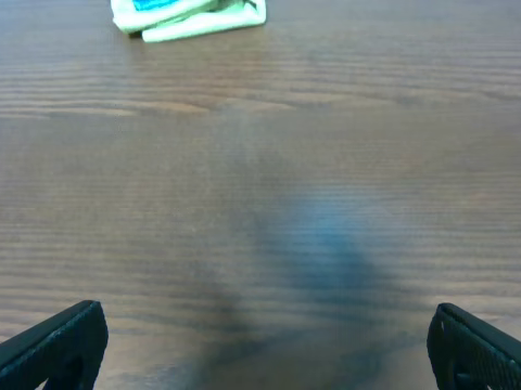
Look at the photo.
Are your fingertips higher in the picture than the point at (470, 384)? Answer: Yes.
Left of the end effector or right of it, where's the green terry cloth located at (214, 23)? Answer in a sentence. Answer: Relative to the end effector, the green terry cloth located at (214, 23) falls on the left.
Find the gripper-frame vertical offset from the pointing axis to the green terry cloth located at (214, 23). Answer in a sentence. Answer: In the end effector's frame, the green terry cloth located at (214, 23)'s up/down displacement from the approach line is 0.073 m up.
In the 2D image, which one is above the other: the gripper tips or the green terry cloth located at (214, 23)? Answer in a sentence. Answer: The green terry cloth located at (214, 23) appears above the gripper tips in the 2D image.
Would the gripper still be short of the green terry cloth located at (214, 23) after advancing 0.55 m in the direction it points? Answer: No
